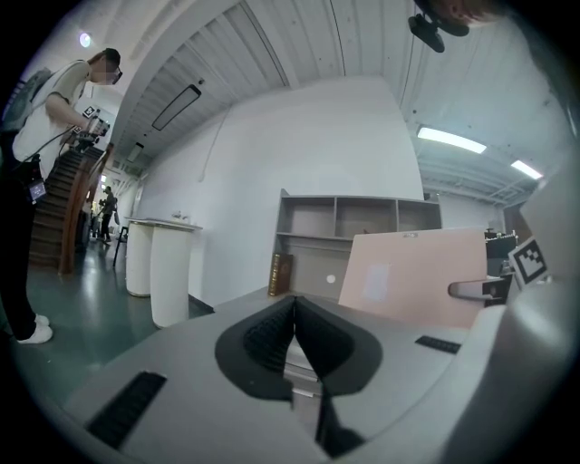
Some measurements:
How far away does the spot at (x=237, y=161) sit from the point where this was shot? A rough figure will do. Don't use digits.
forty-six inches
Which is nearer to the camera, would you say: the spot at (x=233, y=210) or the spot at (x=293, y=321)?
the spot at (x=293, y=321)
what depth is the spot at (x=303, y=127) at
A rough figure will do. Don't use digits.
thirty-nine inches
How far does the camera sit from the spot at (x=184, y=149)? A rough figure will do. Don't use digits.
sixty-seven inches
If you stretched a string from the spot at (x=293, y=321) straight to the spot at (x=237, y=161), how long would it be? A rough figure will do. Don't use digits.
fifty-four inches
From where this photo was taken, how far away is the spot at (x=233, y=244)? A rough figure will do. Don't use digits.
forty inches
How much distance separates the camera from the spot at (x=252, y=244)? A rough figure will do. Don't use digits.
thirty-eight inches
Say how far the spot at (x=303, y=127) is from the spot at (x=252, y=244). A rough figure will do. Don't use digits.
forty-one inches
